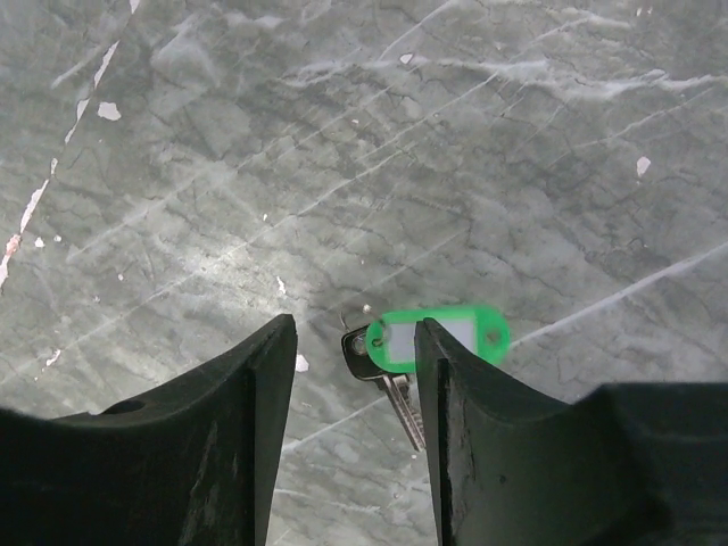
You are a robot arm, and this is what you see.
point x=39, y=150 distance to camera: 0.163 m
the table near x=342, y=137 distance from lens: 0.146 m
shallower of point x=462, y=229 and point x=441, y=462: point x=441, y=462
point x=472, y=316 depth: 0.149 m
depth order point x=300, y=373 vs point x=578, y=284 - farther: point x=300, y=373
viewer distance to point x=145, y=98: 0.153 m
